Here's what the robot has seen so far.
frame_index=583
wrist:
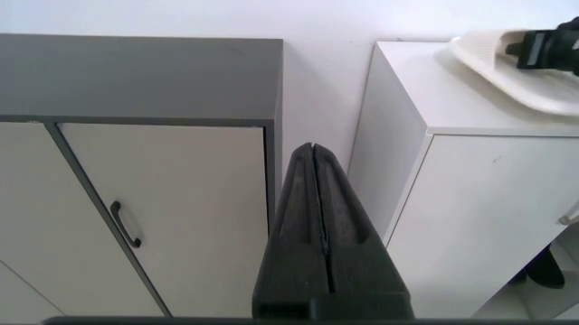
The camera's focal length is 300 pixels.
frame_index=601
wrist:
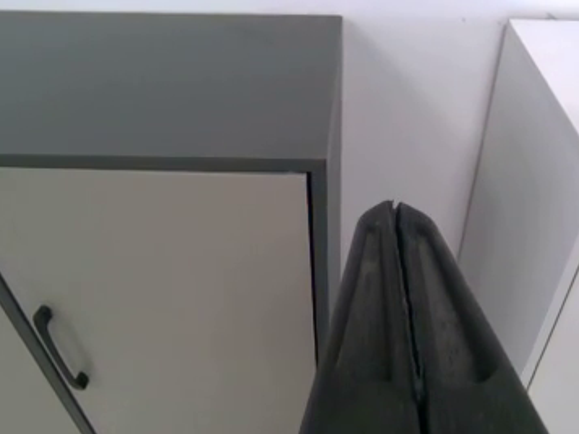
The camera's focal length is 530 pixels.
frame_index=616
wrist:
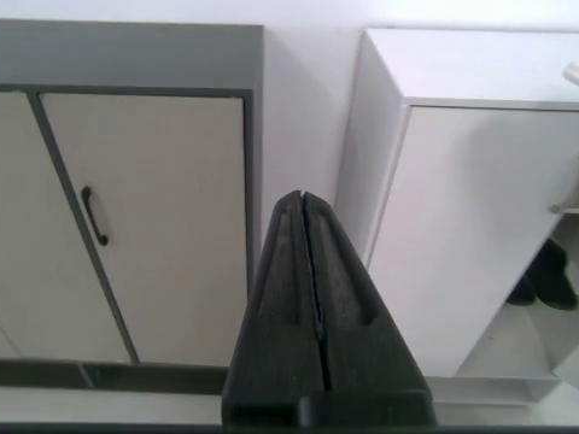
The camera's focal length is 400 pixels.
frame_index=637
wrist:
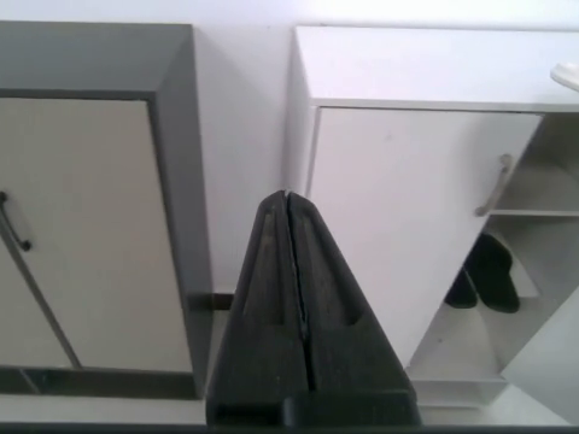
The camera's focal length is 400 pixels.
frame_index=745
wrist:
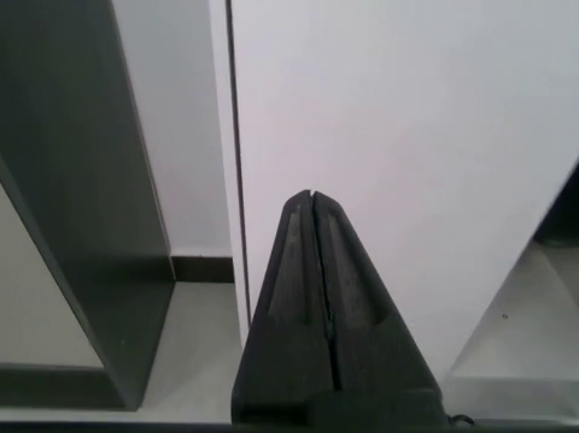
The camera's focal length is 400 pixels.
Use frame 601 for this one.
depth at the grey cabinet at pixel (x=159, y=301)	404 millimetres.
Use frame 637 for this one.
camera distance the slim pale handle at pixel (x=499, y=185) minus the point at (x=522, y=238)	-319 millimetres.
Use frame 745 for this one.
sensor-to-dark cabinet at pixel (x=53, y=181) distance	349 millimetres.
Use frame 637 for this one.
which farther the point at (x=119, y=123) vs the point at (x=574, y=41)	The point at (x=574, y=41).
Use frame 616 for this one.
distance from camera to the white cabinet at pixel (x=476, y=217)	536 millimetres.
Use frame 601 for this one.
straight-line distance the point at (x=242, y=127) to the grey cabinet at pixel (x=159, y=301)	145 millimetres.
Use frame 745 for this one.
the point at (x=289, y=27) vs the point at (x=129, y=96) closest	The point at (x=289, y=27).
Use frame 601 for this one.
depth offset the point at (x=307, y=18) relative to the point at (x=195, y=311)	107 millimetres.
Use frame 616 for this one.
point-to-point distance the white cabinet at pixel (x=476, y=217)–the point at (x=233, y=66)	361 millimetres.
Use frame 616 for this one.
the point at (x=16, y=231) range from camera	547 millimetres.
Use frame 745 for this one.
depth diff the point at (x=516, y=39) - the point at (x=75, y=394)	-306 millimetres.
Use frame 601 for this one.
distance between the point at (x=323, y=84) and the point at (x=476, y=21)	210 millimetres.
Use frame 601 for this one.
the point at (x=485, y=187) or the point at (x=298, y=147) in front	The point at (x=298, y=147).
